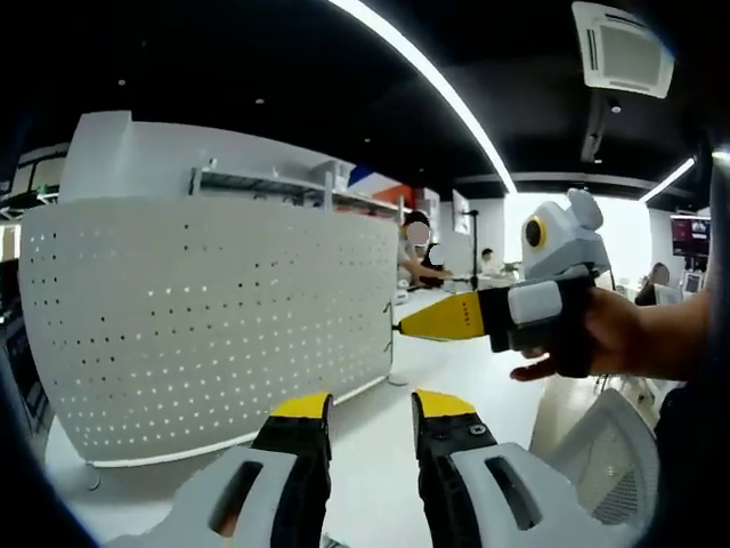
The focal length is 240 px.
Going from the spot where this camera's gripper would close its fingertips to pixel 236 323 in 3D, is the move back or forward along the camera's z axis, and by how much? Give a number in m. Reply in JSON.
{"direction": "forward", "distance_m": 0.170}

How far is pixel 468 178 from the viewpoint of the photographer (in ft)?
14.435

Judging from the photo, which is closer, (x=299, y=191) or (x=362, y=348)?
(x=362, y=348)

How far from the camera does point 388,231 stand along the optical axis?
0.517 metres

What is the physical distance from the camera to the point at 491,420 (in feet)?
1.176

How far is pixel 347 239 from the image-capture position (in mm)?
431

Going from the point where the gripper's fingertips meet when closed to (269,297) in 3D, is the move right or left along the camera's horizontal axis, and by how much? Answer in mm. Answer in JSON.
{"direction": "left", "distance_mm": 141}

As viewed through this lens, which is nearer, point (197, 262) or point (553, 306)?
point (553, 306)

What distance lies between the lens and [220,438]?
10.44 inches

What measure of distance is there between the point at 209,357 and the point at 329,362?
219mm

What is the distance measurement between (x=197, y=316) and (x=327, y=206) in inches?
100.79

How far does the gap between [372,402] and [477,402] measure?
0.223 metres

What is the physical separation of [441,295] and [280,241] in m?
1.587

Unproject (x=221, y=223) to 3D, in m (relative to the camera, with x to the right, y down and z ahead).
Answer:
(-0.190, -0.072, 0.266)

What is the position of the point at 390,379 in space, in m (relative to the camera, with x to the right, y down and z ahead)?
(0.052, 0.240, 0.545)

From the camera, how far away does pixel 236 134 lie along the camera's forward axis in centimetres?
222.2

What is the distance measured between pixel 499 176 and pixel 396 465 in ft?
16.978

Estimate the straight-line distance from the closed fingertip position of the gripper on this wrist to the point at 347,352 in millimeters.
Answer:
347

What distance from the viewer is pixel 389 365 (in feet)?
1.852

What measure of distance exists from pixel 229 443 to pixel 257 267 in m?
0.289

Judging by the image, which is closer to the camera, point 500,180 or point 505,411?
point 505,411

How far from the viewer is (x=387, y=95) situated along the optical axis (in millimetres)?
2089

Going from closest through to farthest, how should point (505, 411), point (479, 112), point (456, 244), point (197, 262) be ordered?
point (197, 262) → point (505, 411) → point (479, 112) → point (456, 244)

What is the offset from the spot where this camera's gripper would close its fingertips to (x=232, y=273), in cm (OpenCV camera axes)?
(-17.8, -5.8, 16.0)

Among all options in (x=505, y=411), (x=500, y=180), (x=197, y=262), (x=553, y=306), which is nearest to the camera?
(x=553, y=306)

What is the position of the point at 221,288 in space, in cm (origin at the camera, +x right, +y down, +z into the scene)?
(-19.2, 1.2, 27.6)

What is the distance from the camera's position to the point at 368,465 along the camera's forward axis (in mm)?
278
